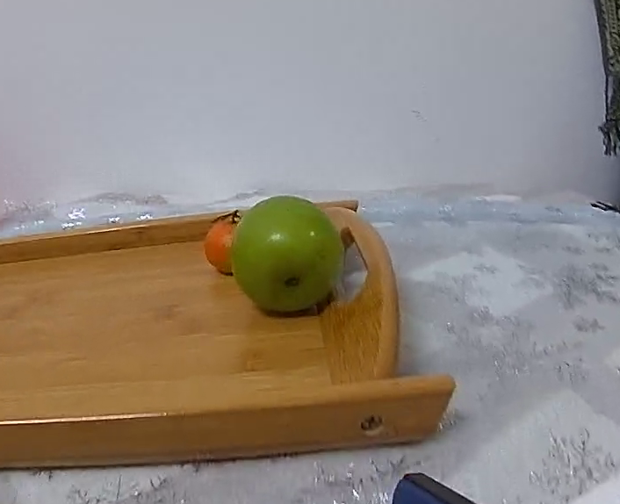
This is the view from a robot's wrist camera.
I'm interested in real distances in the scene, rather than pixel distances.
1. How far is the point at (75, 165) from the point at (34, 136)? Use a full sentence.
distance from the point at (75, 165) to the point at (34, 136) is roughly 63 mm
2. How far is the point at (100, 301) from the point at (227, 122)? Use a full sentence.
distance from the point at (100, 301) to the point at (227, 122) is roughly 393 mm
3. How far is the point at (363, 49) from the point at (574, 13)? Use a full sentence.
distance from the point at (363, 49) to the point at (574, 13) is roughly 249 mm
